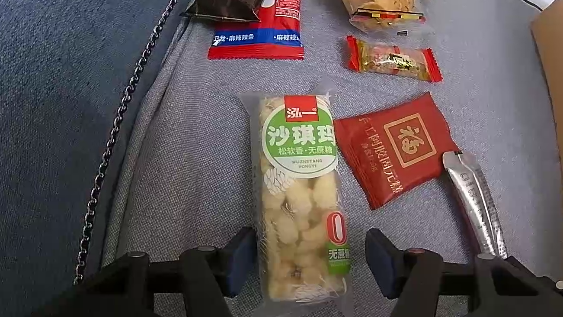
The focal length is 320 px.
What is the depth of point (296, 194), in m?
0.151
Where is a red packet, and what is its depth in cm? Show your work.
Pixel: (392, 148)
Edges: (380, 111), (418, 184)
Size in the image = √((418 - 380)² + (184 - 111)²) = 82 px
Actual size ≈ 5.0 cm
Depth = focal length × actual size / size in the image = 320 × 5.0 / 82 = 19.5 cm
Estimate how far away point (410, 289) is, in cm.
7.5
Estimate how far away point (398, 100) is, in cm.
20.9
